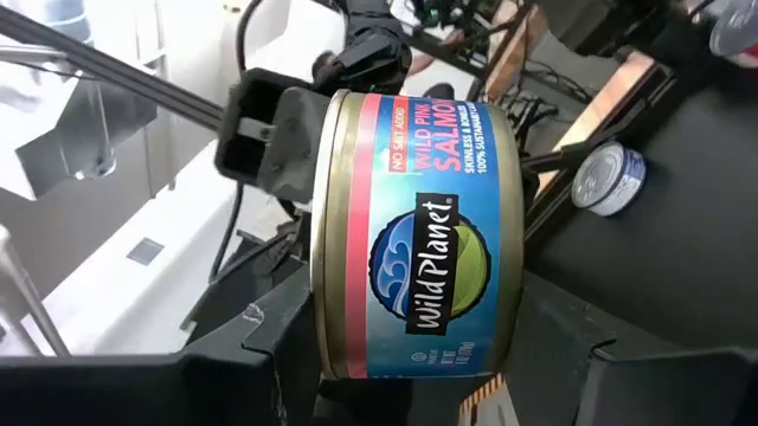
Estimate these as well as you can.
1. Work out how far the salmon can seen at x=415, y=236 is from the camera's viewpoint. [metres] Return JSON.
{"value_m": 0.078}
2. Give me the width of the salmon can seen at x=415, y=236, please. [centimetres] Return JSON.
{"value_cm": 4.4}
